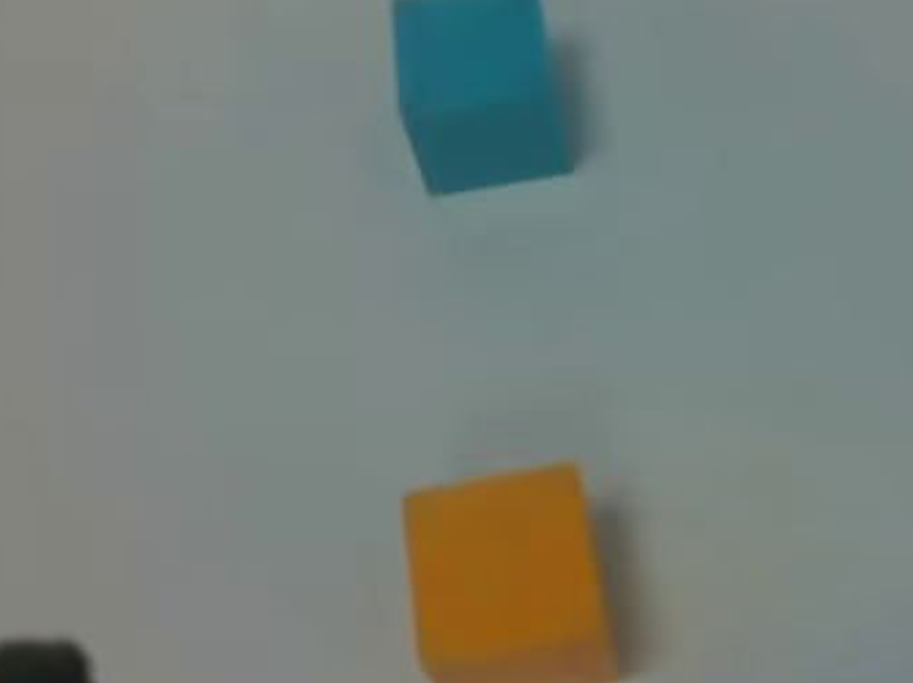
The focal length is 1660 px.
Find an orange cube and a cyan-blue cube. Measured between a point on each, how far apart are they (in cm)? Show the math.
Orange cube: at (504, 566), depth ≈ 32.2 cm
Cyan-blue cube: at (482, 107), depth ≈ 38.1 cm
Offset across the image ≈ 9.6 cm
Depth offset = 38.1 − 32.2 = 5.9 cm
Total distance = √(offset across the image² + depth offset²) = √(9.6² + 5.9²) = 11.3 cm
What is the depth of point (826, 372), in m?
0.38
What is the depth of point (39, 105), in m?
0.43
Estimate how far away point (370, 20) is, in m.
0.44
